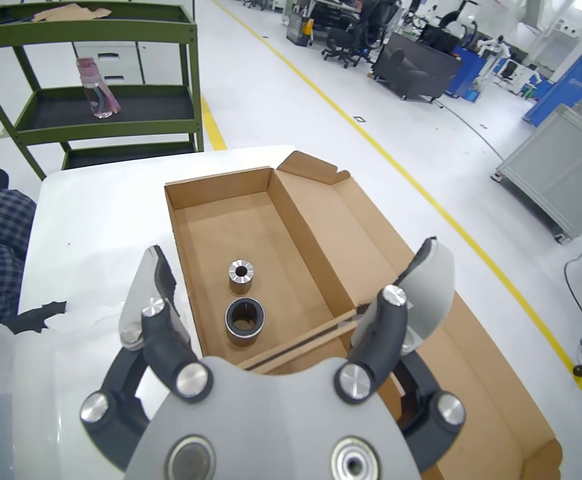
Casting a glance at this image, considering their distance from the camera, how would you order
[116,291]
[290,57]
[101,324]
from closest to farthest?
[101,324] < [116,291] < [290,57]

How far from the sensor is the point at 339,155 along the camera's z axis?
164.2cm

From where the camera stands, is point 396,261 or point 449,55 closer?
point 396,261

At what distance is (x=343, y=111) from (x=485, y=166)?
151.3 cm

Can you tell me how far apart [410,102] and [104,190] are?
3346 millimetres

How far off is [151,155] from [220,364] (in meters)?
1.310

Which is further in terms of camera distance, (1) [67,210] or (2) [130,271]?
(1) [67,210]

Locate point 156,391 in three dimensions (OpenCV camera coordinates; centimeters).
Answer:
(-16.7, 20.8, 27.0)

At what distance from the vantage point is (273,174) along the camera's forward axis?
1.481ft

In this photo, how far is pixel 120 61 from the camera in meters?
1.283

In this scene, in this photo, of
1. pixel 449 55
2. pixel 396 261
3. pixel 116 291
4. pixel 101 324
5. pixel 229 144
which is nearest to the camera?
pixel 101 324

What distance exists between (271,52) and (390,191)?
2623 mm

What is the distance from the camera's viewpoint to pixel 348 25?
3078 millimetres

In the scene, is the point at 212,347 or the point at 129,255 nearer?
the point at 212,347

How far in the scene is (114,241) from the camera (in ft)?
1.228

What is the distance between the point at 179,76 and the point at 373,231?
176.2 centimetres

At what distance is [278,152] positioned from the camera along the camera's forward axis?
58.8cm

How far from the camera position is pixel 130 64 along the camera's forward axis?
132.2cm

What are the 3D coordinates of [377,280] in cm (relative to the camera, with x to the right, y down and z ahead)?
(16.8, 8.9, 38.7)

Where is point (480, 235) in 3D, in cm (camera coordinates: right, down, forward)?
(134.9, 2.5, 141.0)

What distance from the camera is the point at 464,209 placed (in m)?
1.542

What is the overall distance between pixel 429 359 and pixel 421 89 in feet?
10.878

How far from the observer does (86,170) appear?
1.469ft
